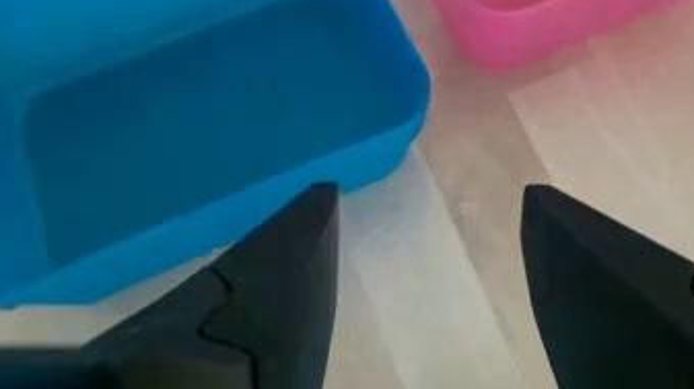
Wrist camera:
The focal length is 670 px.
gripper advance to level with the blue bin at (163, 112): 20.2 cm.
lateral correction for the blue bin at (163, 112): Left.
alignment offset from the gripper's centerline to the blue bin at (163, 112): 11.2 cm to the left; 6.3 cm down.
